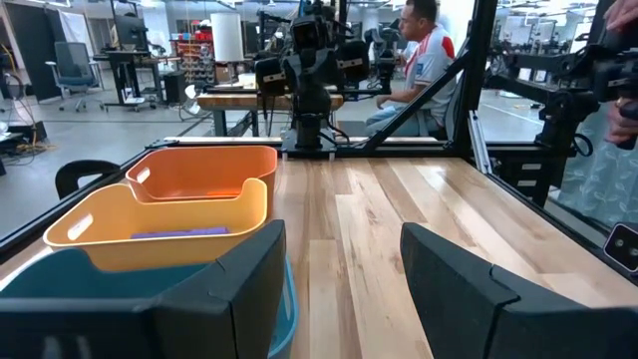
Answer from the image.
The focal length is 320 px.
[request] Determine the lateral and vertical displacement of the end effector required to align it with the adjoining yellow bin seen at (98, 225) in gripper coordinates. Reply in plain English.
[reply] Shift 10.5 in left and 4.6 in down.
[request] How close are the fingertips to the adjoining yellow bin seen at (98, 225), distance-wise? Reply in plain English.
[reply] Close to 14.5 in.
